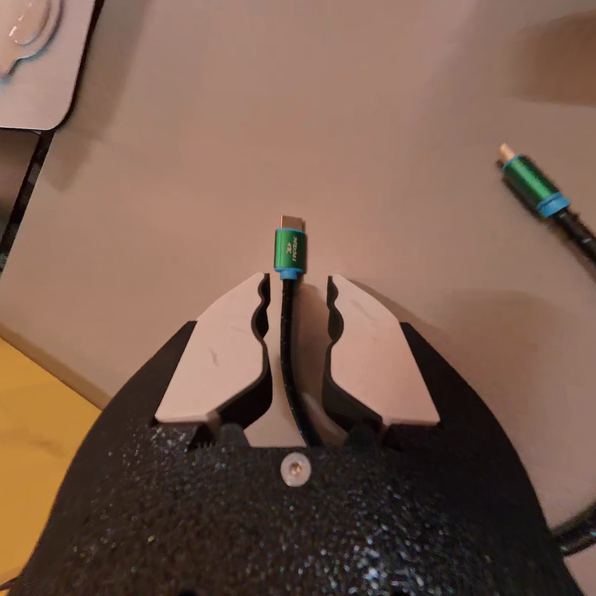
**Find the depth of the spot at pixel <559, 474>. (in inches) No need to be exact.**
5 inches

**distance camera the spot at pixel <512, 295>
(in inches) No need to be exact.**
5 inches

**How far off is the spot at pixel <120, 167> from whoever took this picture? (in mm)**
221 millimetres

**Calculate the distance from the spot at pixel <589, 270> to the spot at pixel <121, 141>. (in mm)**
340 millimetres

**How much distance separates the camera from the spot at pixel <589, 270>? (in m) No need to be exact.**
0.12 metres

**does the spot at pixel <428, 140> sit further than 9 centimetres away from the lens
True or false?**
true

